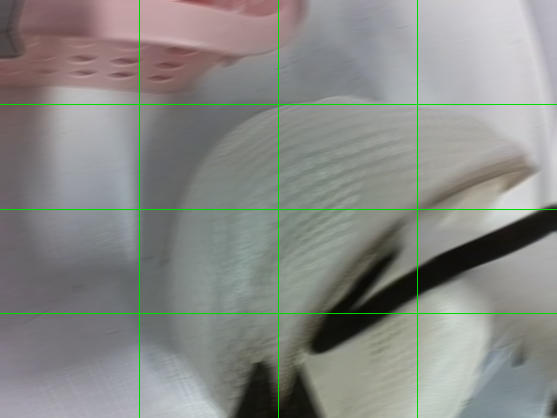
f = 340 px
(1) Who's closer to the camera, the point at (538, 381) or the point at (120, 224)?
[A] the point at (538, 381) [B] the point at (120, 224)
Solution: B
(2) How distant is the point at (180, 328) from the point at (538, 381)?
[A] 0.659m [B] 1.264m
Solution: A
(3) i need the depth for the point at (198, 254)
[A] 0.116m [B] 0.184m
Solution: A
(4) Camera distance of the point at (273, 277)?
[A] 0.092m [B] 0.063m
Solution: A
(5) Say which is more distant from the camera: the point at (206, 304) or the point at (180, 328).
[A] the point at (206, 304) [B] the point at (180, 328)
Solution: B
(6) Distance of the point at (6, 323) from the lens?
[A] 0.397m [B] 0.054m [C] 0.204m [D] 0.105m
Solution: D
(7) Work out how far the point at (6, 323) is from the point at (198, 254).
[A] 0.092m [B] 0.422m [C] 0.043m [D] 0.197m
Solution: A
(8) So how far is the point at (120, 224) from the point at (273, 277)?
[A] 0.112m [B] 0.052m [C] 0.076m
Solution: C
